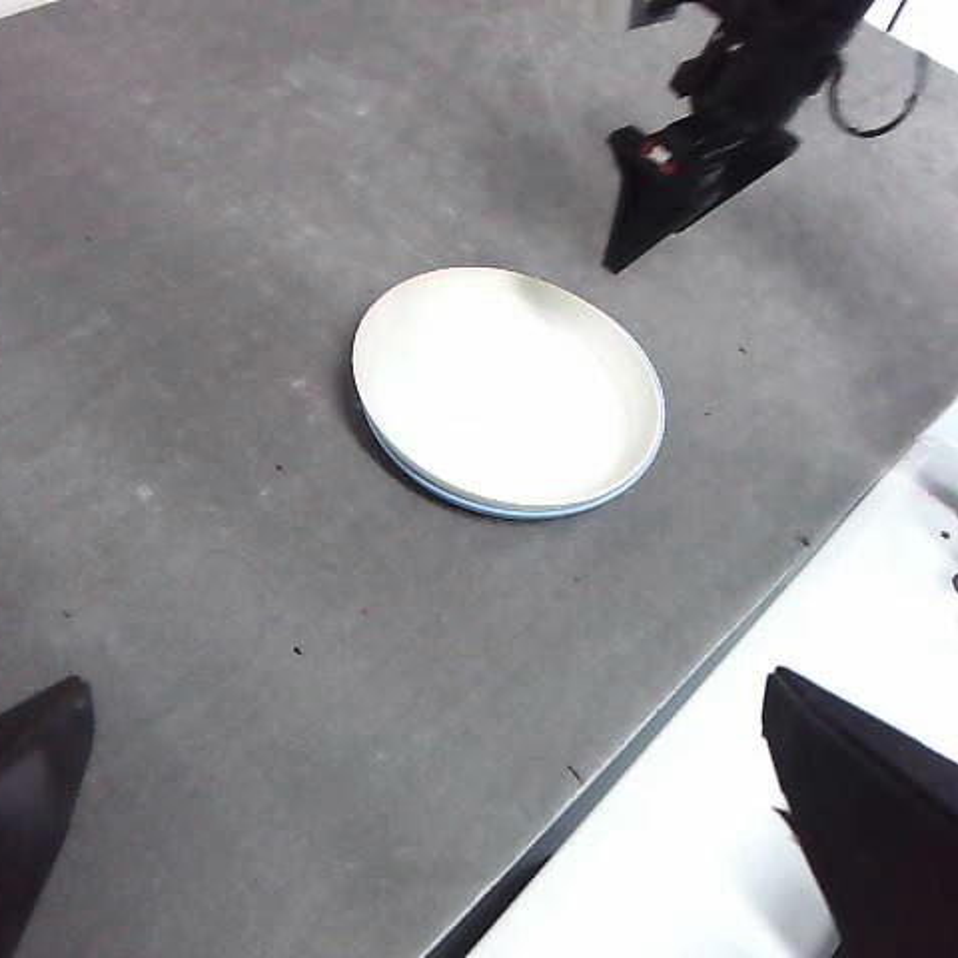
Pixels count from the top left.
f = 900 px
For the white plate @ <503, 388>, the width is 20 cm.
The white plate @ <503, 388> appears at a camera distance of 60 cm.
